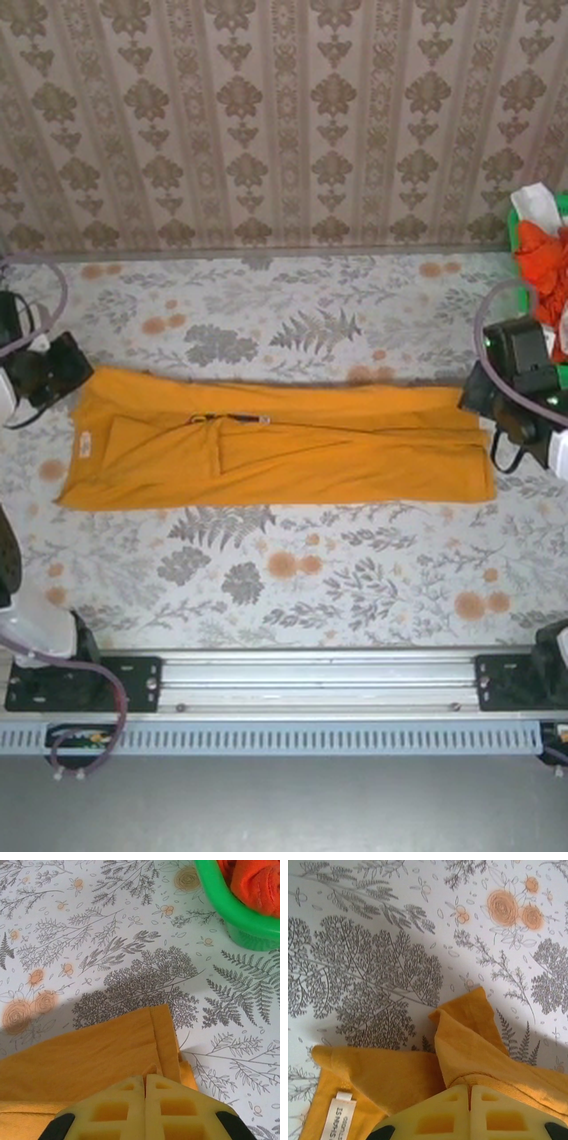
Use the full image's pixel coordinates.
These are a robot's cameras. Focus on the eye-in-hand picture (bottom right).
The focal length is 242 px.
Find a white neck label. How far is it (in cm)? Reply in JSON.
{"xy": [336, 1122], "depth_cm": 17.4}
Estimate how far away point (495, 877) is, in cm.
25.5
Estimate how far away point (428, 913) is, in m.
0.22
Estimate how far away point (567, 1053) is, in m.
0.30
